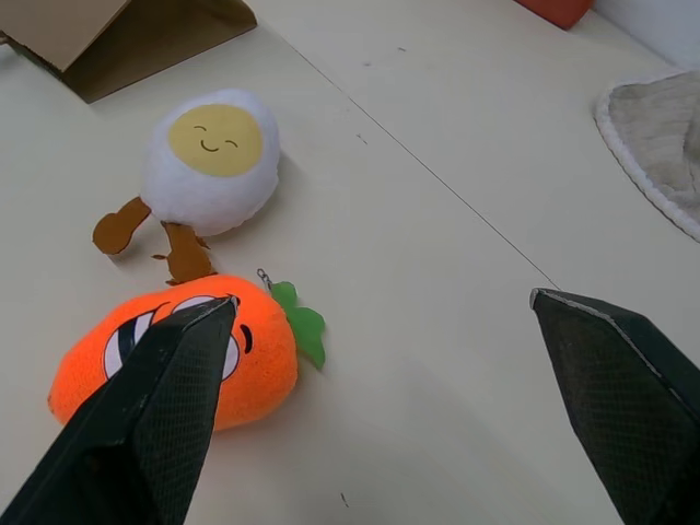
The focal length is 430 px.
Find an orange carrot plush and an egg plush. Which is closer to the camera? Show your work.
Orange carrot plush: at (270, 327), depth ~ 17.6 cm
Egg plush: at (210, 174), depth ~ 21.5 cm
Depths: 17.6 < 21.5
Closer to the camera: orange carrot plush
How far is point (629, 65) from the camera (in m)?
0.47
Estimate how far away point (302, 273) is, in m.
0.24
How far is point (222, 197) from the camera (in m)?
0.22
